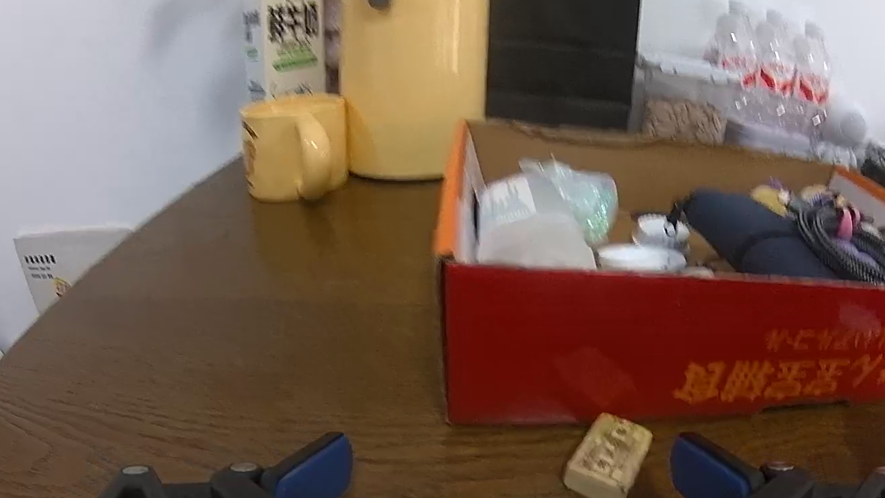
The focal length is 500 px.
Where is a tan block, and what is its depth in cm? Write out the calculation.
Position in the image: (608, 459)
Endpoints: (577, 445), (638, 473)
Span in pixels = √((638 − 577)² + (473 − 445)²) = 67 px
Real span ≈ 2.3 cm
Depth = focal length × real span ÷ span in pixels = 500 × 2.3 ÷ 67 = 17.2 cm
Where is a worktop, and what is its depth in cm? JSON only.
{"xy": [215, 335], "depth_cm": 22.9}
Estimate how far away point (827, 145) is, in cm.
62.3
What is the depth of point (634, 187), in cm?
37.3
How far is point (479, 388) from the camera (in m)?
0.177
